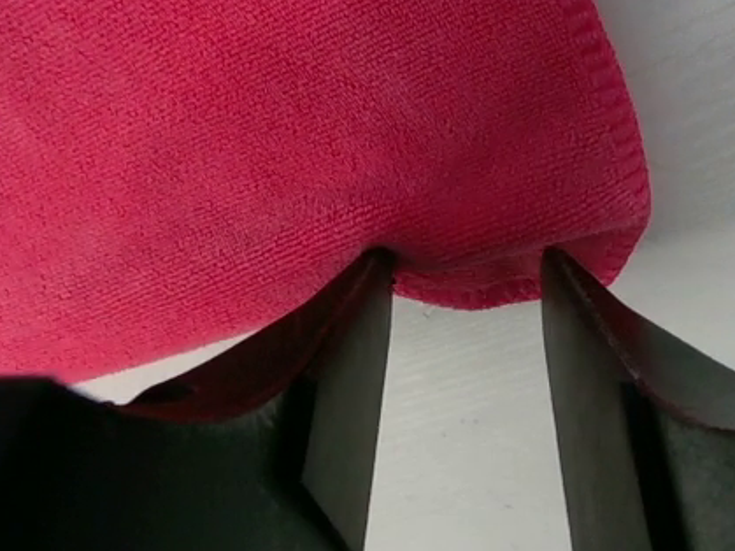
### How far laterally do the gripper fingers have to travel to be aligned with the cloth @ <249, 21>?
3.7 centimetres to the left.

### how far forward along the gripper's axis is the cloth @ <249, 21> relative to the finger tips
Roughly 1.6 centimetres.

